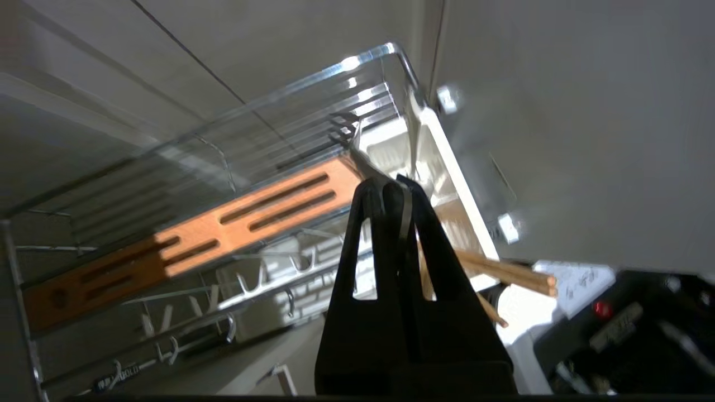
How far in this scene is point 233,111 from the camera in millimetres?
513

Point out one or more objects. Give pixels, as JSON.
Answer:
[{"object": "slim silver fork", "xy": [361, 160]}]

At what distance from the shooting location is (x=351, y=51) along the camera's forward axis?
0.510 metres

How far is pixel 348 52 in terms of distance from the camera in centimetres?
51.0
